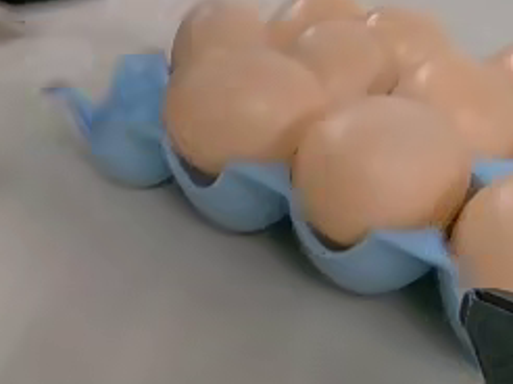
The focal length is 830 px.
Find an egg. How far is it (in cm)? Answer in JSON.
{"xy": [382, 165], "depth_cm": 21.1}
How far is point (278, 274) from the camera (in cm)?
25.6
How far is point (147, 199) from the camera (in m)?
0.293
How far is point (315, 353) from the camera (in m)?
0.223
